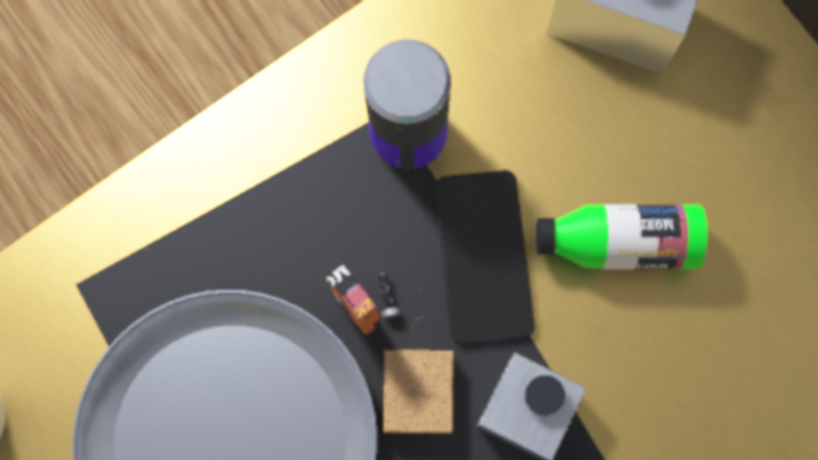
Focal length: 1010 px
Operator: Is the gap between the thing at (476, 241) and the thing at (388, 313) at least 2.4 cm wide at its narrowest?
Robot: yes
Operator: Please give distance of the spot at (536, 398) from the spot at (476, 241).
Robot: approximately 14.8 cm
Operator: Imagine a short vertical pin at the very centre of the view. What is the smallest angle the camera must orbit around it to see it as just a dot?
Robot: approximately 14 deg
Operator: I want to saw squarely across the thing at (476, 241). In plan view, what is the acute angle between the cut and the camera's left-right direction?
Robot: approximately 3 deg
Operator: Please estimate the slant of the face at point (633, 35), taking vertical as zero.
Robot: approximately 0 deg
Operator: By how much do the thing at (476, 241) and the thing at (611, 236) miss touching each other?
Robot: approximately 1.0 cm
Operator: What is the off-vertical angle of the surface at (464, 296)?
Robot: approximately 90 deg
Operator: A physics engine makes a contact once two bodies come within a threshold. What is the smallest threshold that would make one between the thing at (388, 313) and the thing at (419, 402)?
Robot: approximately 2.9 cm
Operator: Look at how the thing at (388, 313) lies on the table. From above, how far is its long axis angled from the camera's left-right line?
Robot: approximately 78 deg
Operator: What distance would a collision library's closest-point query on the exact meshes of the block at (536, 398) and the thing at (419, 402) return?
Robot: approximately 2.1 cm
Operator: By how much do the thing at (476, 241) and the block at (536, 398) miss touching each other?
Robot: approximately 1.5 cm
